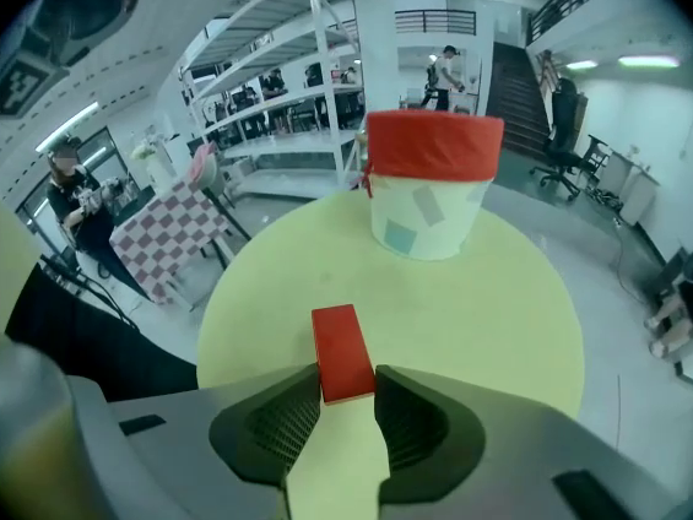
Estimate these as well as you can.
Of the bucket and the red block, the one with the larger depth is the bucket.
The true width of the red block is 0.035 metres.
